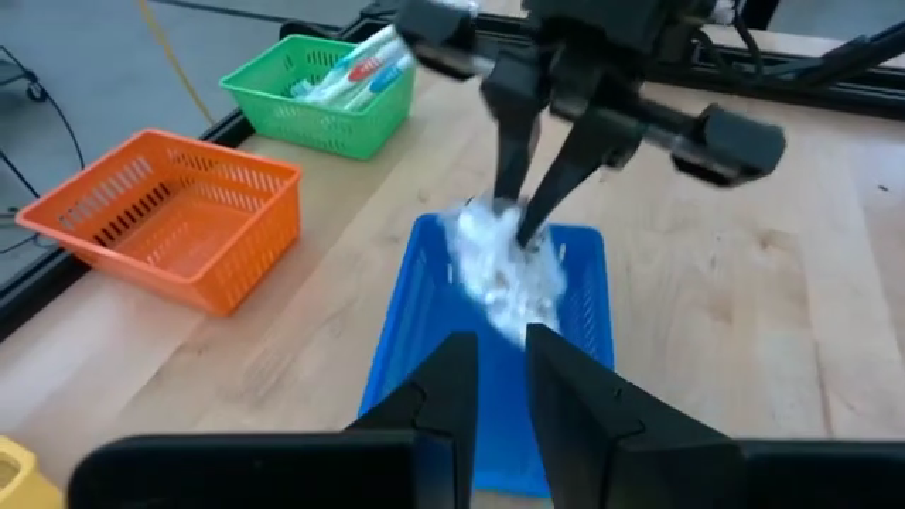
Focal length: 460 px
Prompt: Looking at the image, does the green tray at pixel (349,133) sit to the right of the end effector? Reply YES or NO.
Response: NO

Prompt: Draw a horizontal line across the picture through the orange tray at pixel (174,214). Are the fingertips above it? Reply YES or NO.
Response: NO.

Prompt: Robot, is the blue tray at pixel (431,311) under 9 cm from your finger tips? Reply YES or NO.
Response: NO

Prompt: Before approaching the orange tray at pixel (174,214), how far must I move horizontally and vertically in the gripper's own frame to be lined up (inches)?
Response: Go 9.4 in to the left and 1.4 in down.

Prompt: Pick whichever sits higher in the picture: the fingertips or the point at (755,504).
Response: The fingertips are higher in the picture.

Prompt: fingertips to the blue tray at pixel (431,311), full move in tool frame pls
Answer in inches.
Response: In gripper coordinates, the offset from the fingertips to the blue tray at pixel (431,311) is 1.0 in to the left, 3.1 in down and 6.8 in forward.

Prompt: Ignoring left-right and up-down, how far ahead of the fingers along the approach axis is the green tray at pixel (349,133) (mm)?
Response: It's 305 mm.

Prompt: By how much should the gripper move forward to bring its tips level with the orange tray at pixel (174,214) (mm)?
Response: 261 mm more.

